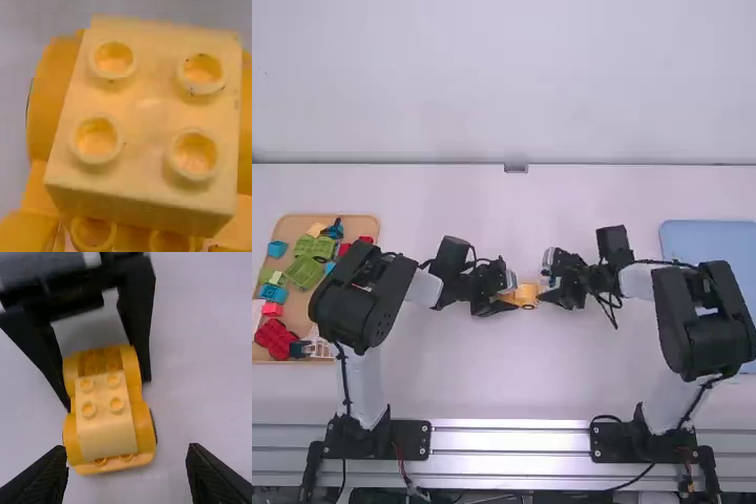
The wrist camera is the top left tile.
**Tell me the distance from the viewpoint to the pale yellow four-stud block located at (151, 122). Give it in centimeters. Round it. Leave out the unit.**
7

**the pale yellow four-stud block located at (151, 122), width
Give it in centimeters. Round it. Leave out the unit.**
3

